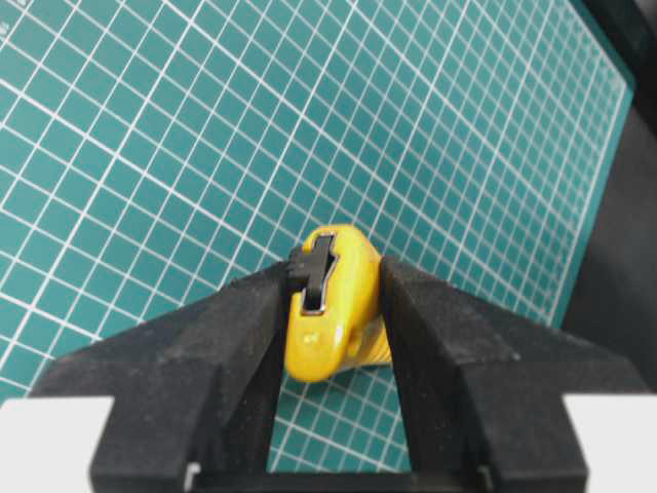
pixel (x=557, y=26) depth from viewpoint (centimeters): 32.8
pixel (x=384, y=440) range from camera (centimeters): 26.2
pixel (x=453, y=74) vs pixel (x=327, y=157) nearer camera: pixel (x=327, y=157)
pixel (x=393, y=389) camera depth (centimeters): 26.4
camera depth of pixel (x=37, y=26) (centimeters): 17.6
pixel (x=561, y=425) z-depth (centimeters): 6.9
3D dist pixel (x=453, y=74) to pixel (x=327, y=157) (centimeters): 7.7
